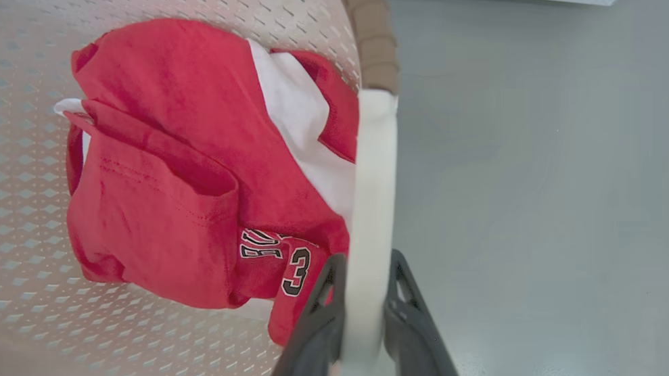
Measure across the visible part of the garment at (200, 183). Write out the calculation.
Real size ~ 14.0 cm
Endpoints: (169, 298), (241, 39)
Size in pixels = sqrt((241 - 169)**2 + (298 - 39)**2) = 269 px
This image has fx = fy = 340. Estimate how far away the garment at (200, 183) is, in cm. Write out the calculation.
Depth = focal length * real size / size in pixels = 340 * 14.0 / 269 = 17.7 cm
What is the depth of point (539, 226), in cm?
32.3
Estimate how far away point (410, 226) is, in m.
0.343
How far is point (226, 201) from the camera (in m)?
0.163
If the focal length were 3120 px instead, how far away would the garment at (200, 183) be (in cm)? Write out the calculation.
Depth = focal length * real size / size in pixels = 3120 * 14.0 / 269 = 162.4 cm
